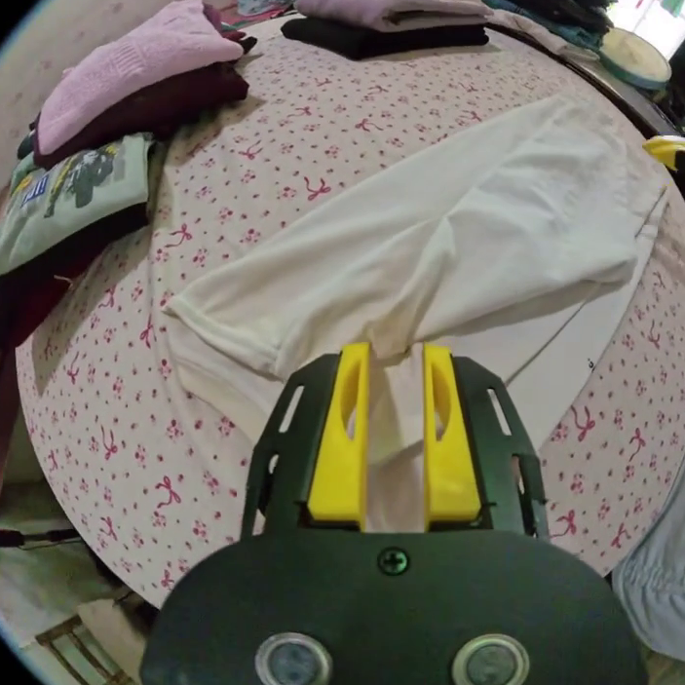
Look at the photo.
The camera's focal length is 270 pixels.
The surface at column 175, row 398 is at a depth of 19.9 cm.
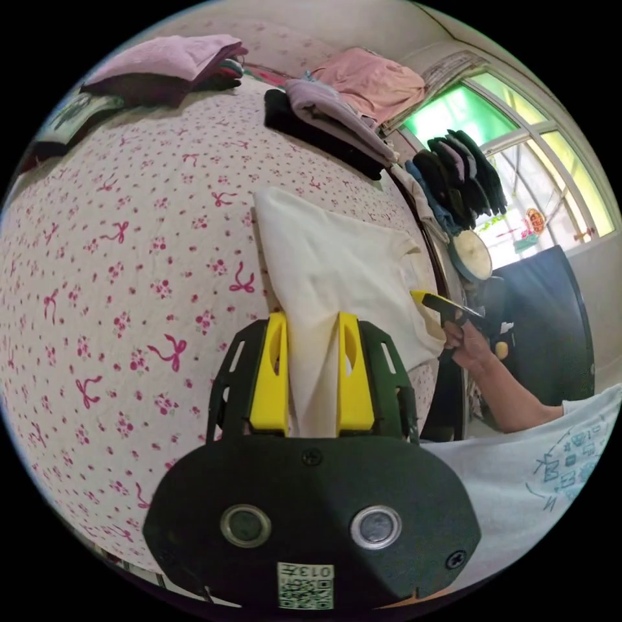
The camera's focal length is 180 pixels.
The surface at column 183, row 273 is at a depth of 13.1 cm.
